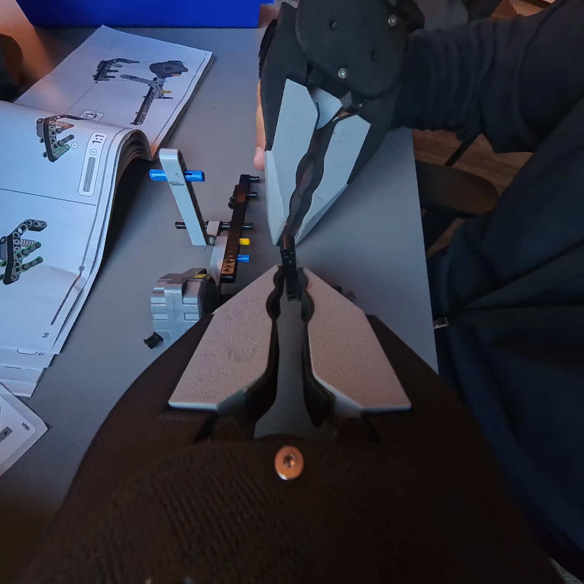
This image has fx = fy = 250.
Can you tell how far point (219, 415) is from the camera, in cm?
6 centimeters.
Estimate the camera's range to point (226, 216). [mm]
202 millimeters.
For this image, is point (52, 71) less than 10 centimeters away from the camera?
No.
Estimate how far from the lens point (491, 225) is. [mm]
231 millimeters.
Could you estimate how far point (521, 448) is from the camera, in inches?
7 inches.
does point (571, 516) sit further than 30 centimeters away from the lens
No.
